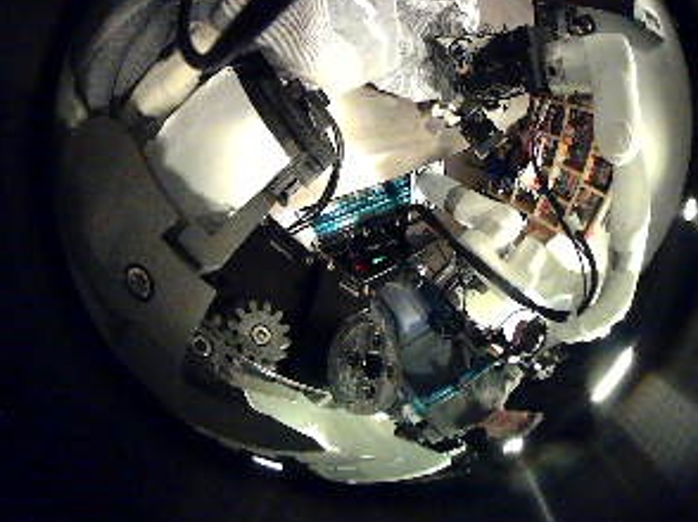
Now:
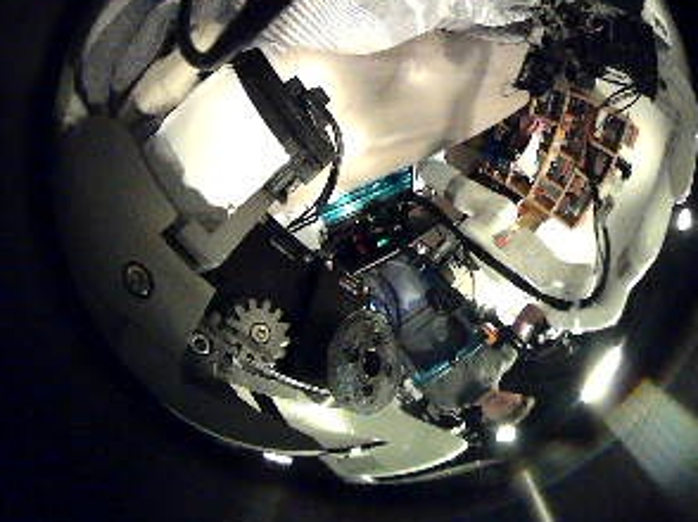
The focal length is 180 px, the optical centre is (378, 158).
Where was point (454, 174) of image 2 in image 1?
[454, 185]
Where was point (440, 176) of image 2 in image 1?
[439, 189]
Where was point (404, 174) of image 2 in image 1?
[402, 187]
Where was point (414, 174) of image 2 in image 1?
[412, 186]
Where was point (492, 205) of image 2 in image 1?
[494, 214]
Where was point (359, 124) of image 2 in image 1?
[351, 127]
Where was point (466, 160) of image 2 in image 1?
[468, 180]
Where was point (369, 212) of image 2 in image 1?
[365, 226]
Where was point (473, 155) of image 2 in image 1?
[475, 174]
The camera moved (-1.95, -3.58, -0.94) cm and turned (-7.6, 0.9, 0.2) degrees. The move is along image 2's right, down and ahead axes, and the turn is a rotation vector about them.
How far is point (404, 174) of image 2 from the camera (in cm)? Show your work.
Same point in image 1: (402, 187)
Lens distortion: small
With the camera's turn undone = (402, 187) rotated by (7.6, -0.9, -0.2) degrees = (399, 163)
Disparity in y = 163 - 174 = -11 px
Pixels from centre = 163 - 158 = 5 px
Depth = (focal length * move down - pixels from centre * move ahead) / disparity = (180 * (-3.58) - 5 * (-0.94)) / (-11) = (-644.4 - (-4.7)) / (-11) = -639.7 / (-11) = 58.2 cm
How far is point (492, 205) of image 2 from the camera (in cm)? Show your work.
Same point in image 1: (494, 214)
Lens distortion: too large to triangulate
Estimated depth ≈ 39.9 cm
